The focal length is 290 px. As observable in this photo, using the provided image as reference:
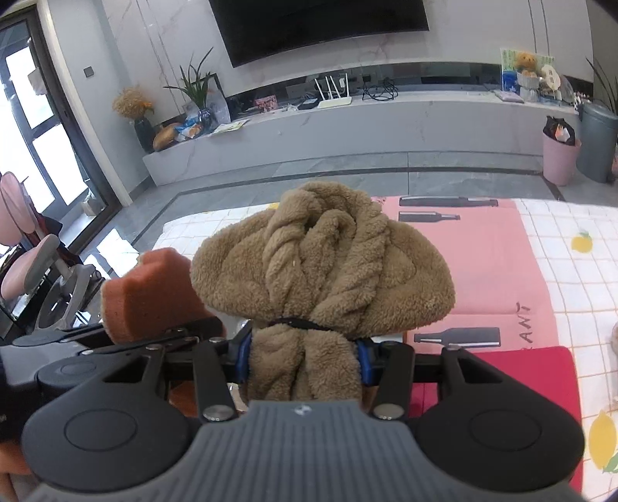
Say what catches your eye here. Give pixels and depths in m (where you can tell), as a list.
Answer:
- lemon-patterned cloth (579, 247)
- sponge (147, 294): 0.155 m
- tan plush toy (321, 263): 0.104 m

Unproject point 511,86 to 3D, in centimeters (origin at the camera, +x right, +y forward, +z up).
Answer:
(115.7, 109.0, 97.0)

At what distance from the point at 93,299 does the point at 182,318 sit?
4.895 ft

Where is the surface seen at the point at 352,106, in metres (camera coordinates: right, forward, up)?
(0.247, 1.337, 0.787)

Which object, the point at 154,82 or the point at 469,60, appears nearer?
the point at 469,60

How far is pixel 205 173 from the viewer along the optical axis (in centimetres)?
191.3

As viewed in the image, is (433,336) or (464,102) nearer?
(433,336)

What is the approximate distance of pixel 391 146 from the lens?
1.434m

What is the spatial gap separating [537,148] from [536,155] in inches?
1.87

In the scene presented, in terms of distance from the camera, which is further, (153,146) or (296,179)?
(153,146)

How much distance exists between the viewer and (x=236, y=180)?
1.713 meters

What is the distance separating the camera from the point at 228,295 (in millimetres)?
106

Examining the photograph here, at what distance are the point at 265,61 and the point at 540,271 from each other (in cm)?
180.0

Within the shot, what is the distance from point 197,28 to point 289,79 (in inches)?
29.75

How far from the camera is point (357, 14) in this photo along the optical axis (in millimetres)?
1072

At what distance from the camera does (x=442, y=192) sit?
1.111 metres

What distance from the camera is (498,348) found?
0.245 m

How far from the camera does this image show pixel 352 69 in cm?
139.6
